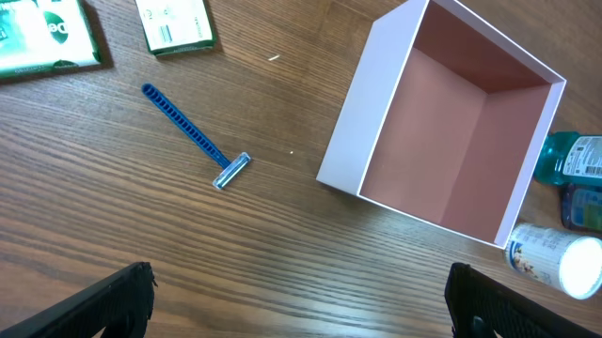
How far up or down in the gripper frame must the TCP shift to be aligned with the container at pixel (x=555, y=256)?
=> 19.2 cm down.
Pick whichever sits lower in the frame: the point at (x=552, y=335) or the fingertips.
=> The point at (x=552, y=335).
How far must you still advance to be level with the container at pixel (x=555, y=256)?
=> 22.2 cm.
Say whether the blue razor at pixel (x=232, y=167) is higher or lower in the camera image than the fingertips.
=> Higher.
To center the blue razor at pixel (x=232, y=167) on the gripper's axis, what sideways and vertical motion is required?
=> 6.6 cm left, 5.6 cm down.
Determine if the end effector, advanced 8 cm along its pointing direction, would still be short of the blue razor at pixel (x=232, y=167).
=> Yes.
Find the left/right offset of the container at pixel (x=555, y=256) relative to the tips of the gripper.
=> 31.8 cm right.
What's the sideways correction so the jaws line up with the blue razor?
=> 6.6 cm left.
